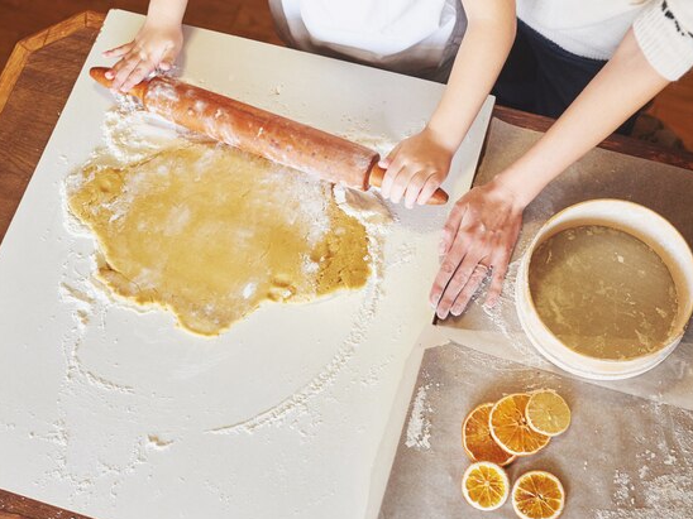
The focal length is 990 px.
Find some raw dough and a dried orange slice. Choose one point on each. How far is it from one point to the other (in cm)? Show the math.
Raw dough: at (218, 232), depth ≈ 112.6 cm
Dried orange slice: at (483, 438), depth ≈ 104.6 cm
Offset in the image plane ≈ 36.7 cm
Depth offset = 112.6 - 104.6 = 8.0 cm
Straight-line distance = sqrt(offset in the image plane^2 + depth offset^2) = sqrt(36.7^2 + 8.0^2) = 37.6 cm
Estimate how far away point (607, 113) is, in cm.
105.0
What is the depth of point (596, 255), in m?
1.087
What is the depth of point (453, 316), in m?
1.101
